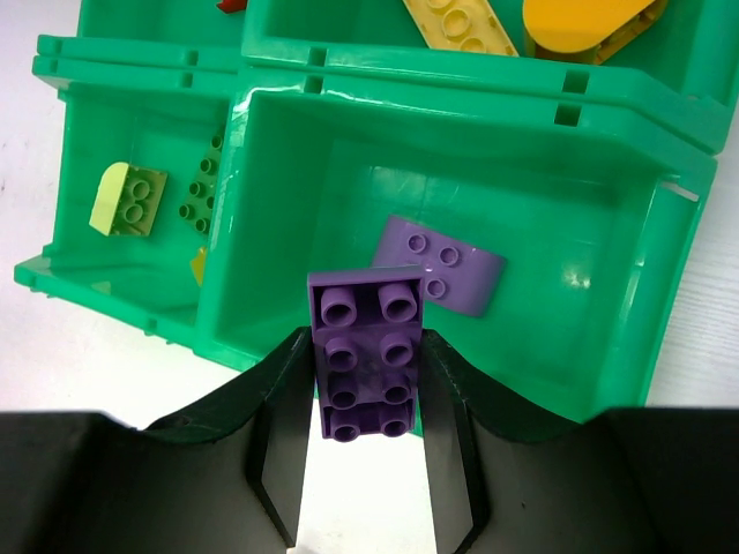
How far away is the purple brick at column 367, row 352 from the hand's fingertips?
0.019 m.
